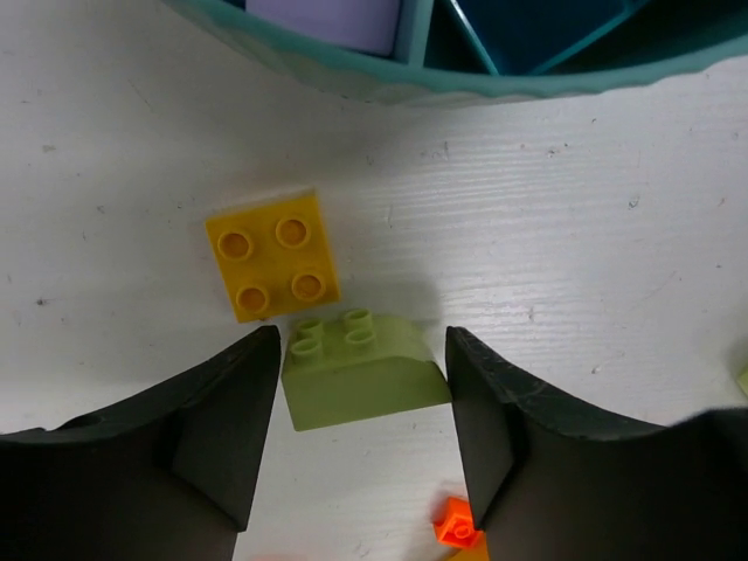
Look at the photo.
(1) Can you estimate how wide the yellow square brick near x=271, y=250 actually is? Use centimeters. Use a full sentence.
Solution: Measured across, the yellow square brick near x=271, y=250 comes to 3.1 centimetres.
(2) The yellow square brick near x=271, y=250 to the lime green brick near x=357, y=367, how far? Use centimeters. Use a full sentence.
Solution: Taking depth into account, the yellow square brick near x=271, y=250 and the lime green brick near x=357, y=367 are 4.0 centimetres apart.
